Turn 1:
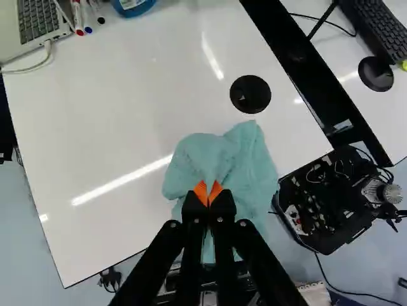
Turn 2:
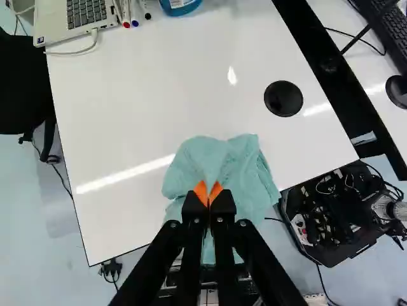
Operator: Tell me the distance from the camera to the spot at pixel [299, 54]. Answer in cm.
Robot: 36.9
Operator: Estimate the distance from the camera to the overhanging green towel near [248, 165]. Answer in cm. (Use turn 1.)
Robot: 18.3
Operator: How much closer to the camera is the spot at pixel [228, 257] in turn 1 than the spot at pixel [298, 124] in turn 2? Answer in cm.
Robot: 23.9
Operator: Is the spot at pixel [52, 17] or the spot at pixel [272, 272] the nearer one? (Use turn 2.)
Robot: spot at pixel [272, 272]
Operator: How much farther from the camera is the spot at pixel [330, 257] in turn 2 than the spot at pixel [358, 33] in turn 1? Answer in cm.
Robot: 52.7
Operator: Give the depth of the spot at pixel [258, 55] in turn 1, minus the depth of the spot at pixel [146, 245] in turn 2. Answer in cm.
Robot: 4.8
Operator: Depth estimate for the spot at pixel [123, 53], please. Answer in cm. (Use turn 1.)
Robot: 34.8
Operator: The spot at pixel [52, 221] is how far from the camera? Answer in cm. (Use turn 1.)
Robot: 29.4
